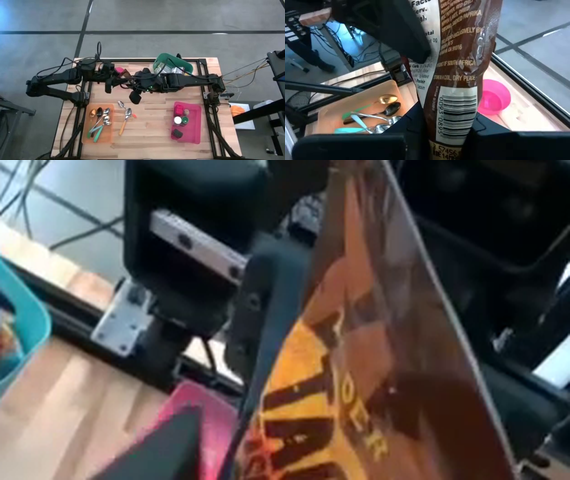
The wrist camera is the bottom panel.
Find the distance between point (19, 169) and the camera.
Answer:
Approximately 288.1 centimetres.
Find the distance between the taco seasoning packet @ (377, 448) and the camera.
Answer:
Approximately 8.3 centimetres.
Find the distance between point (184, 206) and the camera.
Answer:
Approximately 19.3 centimetres.
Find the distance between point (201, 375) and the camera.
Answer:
Approximately 76.9 centimetres.
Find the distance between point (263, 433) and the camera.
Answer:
Approximately 10.3 centimetres.
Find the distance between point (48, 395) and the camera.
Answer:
Approximately 61.1 centimetres.
